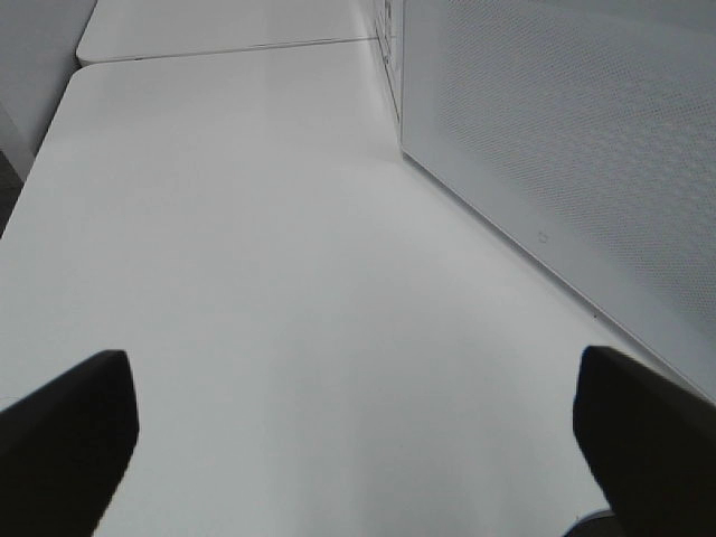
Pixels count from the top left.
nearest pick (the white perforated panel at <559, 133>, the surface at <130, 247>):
white perforated panel at <559, 133>
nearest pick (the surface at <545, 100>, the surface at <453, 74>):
surface at <545, 100>
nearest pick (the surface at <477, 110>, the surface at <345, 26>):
surface at <477, 110>
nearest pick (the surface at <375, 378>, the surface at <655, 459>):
surface at <655, 459>
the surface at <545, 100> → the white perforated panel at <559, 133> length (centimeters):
2.5
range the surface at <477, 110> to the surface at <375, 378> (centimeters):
22.5
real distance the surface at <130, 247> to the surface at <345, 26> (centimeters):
44.8
